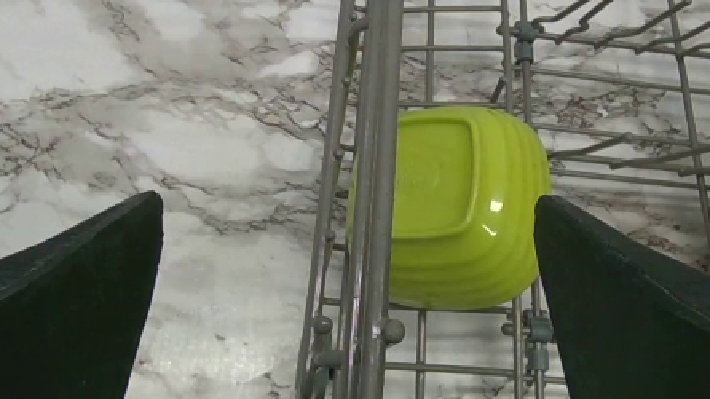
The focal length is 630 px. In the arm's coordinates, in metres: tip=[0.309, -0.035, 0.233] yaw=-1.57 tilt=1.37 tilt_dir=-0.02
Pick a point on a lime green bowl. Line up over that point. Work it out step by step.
Lime green bowl: at (471, 179)
Spot straight below the gripper: (316, 356)
Error right in the image ~ 0.060 m
Error up in the image ~ 0.056 m
Image right, in the arm's axes = (cos(yaw), sin(yaw)) = (cos(-1.57), sin(-1.57)) = (0.001, -1.000)
Image up, in the arm's axes = (-sin(yaw), cos(yaw)) = (1.000, 0.001)
Move = error right * image right + error up * image up = 0.060 * (0.001, -1.000) + 0.056 * (1.000, 0.001) = (0.056, -0.060) m
Target = tip + move = (0.309, -0.035) + (0.056, -0.060) = (0.365, -0.095) m
Length of the move = sqrt(0.056**2 + (-0.060)**2) = 0.082 m
Lined up already (within 0.02 m)? 0.082 >= 0.02, so no
